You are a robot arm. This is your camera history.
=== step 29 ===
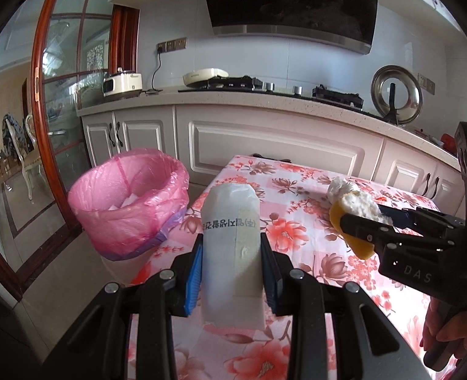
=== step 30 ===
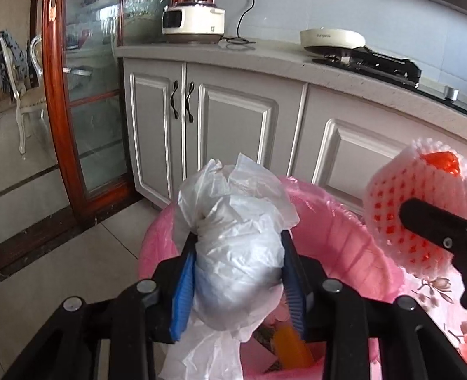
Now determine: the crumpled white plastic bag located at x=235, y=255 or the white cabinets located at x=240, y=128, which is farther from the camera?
The white cabinets

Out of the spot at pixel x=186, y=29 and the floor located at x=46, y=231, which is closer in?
The spot at pixel x=186, y=29

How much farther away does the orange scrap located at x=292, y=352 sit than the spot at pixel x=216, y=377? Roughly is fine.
About 13cm

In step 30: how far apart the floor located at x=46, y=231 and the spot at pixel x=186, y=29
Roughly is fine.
About 117cm

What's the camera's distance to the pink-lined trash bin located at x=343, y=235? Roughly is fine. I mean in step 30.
About 27cm

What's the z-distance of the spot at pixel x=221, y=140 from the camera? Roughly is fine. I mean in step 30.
About 73cm

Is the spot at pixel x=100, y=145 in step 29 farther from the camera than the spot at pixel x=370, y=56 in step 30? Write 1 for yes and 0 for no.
1

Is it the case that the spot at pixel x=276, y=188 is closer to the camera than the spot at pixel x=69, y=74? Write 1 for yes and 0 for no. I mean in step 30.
1

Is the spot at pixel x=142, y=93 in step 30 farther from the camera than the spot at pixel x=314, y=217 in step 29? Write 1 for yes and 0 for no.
1

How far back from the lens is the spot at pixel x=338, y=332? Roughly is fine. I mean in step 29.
About 5cm

